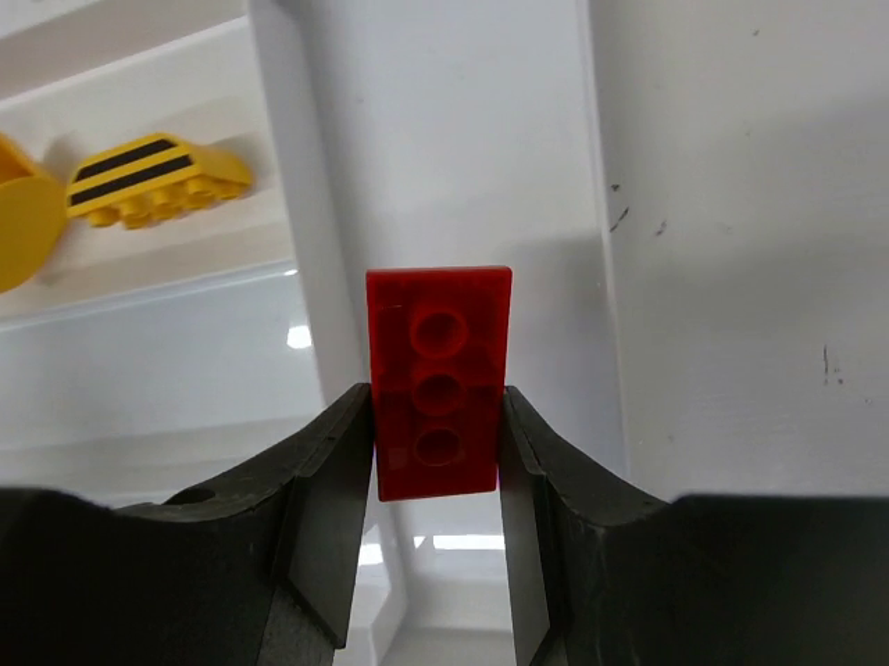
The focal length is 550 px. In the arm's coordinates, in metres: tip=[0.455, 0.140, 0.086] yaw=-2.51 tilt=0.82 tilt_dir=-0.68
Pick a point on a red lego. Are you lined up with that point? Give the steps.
Red lego: at (439, 319)
Spot straight below the gripper: (435, 399)
Error right in the picture ~ 0.009 m
Error up in the picture ~ 0.024 m
Picture right, in the arm's axes = (cos(yaw), sin(yaw)) = (cos(-2.51), sin(-2.51)) = (-0.807, -0.590)
Picture up, in the arm's axes = (-sin(yaw), cos(yaw)) = (0.590, -0.807)
Move = error right * picture right + error up * picture up = 0.009 * (-0.807, -0.590) + 0.024 * (0.590, -0.807) = (0.007, -0.025) m
Goal = tip + move = (0.455, 0.140) + (0.007, -0.025) = (0.462, 0.115) m
Length of the move = sqrt(0.007**2 + (-0.025)**2) = 0.026 m
Lined up (within 0.02 m)? 0.026 >= 0.02, so no
